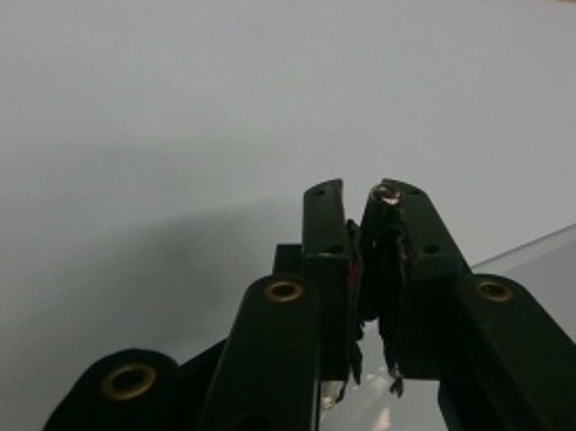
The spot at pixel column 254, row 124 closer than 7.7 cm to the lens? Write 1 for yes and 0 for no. 0
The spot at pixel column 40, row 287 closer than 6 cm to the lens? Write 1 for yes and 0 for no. 0
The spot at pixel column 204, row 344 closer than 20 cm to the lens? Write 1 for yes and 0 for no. 1
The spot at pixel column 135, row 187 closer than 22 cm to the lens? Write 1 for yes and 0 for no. 1
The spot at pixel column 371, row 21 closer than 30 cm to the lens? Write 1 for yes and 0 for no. 1
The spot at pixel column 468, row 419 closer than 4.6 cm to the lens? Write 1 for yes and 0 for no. 0
